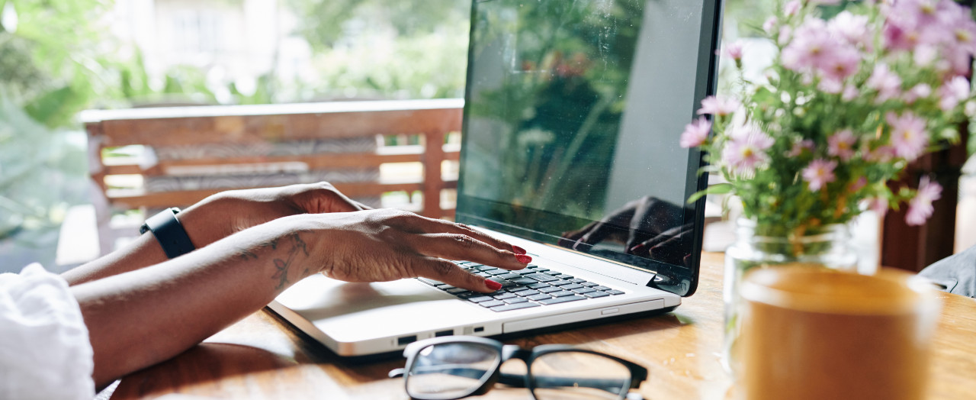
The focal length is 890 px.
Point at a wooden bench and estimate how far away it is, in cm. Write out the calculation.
Location: (268, 152)
Opposite edges: (90, 160), (459, 143)
Span in the image = √((459 − 90)² + (160 − 143)²) = 369 px
True span ≈ 79.3 cm
Distance = focal length × true span ÷ span in the image = 890 × 79.3 ÷ 369 = 191.3 cm
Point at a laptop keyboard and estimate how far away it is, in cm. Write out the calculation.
Location: (525, 287)
Opposite edges: (418, 279), (623, 292)
Span in the image = √((623 − 418)² + (292 − 279)²) = 205 px
True span ≈ 16.4 cm
Distance = focal length × true span ÷ span in the image = 890 × 16.4 ÷ 205 = 71.2 cm
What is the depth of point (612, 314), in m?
0.676
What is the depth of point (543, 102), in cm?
88.0
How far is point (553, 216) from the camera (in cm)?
85.4
